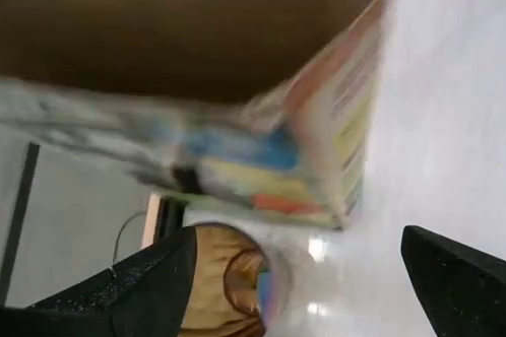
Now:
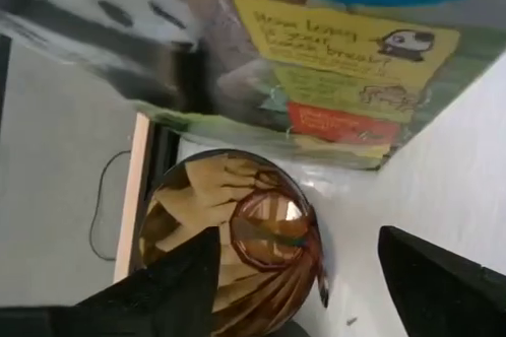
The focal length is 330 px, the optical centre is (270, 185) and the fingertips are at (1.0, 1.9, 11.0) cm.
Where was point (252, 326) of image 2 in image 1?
out of view
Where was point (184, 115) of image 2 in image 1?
[185, 194]
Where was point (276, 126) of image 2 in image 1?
[247, 203]
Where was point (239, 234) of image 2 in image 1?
[231, 286]
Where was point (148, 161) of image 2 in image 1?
[160, 224]
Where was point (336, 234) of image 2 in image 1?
[308, 282]
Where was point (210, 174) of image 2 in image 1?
[202, 238]
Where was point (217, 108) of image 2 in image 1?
[206, 193]
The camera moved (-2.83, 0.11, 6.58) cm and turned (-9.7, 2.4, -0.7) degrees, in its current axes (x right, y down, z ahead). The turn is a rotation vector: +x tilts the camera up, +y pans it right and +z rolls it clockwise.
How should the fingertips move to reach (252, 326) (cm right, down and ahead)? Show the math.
Same point in image 1: out of view, so can't triangulate
Depth by eye ≈ 13.2 cm
Right of the camera = (x - centre x) × depth / focal length = (252 - 270) × 13.2 / 330 = -0.7 cm
Down from the camera = (y - centre y) × depth / focal length = (326 - 185) × 13.2 / 330 = 5.6 cm
Offset = (right, down, depth) - fingertips = (-0.7, 5.6, 13.2) - (1.0, 1.9, 11.0) = (-1.7, 3.7, 2.2) cm
Is that point where the fingertips would close? no
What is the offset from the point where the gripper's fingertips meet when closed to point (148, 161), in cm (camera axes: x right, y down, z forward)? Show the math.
Same point in image 1: (160, 224)
Lens distortion: small
Corrected for the turn = (160, 224) rotated by (9.7, -2.4, 0.7) degrees = (145, 167)
Shift in y = 167 - 161 = 6 px, too small to triangulate
Depth by eye ≈ 27.2 cm
Right of the camera = (x - centre x) × depth / focal length = (148 - 270) × 27.2 / 330 = -10.1 cm
Down from the camera = (y - centre y) × depth / focal length = (161 - 185) × 27.2 / 330 = -2.0 cm
Offset = (right, down, depth) - fingertips = (-10.1, -2.0, 27.2) - (1.0, 1.9, 11.0) = (-11.1, -3.9, 16.2) cm
Is that point where the fingertips would close? no
